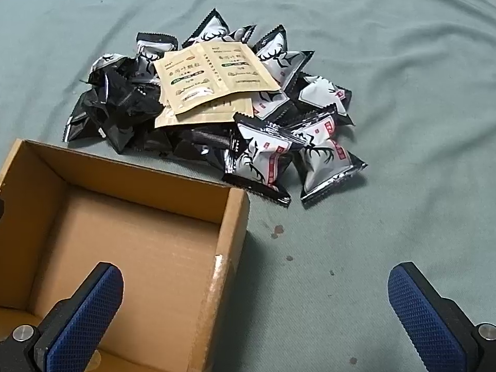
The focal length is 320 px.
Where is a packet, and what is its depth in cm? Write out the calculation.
Location: (323, 163)
Edge pixels: (302, 119), (335, 186)
Apparent span = √((335 − 302)² + (186 − 119)²) = 75 px
Physical span ≈ 5.7 cm
Depth = focal length × physical span ÷ apparent span = 320 × 5.7 ÷ 75 = 24.3 cm
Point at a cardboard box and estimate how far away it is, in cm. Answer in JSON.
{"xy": [172, 233], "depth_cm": 23.2}
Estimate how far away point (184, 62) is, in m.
0.262
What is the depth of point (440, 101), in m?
0.291
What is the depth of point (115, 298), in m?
0.099
